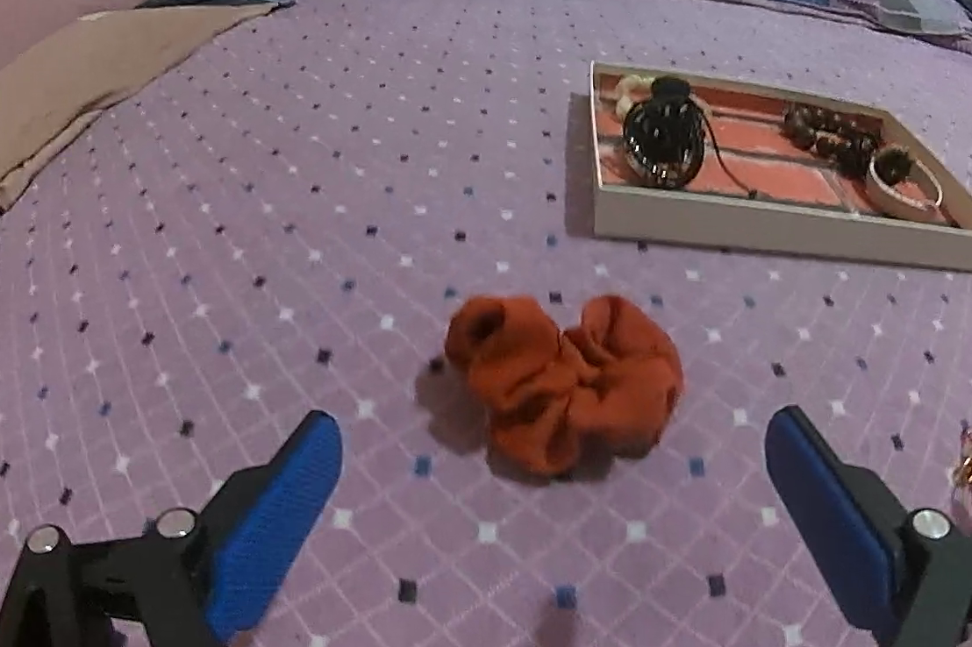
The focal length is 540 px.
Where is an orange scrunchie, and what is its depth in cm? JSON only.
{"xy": [604, 378], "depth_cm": 19.7}
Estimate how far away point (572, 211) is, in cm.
34.8
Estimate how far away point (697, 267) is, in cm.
31.0
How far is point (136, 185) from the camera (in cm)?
34.5
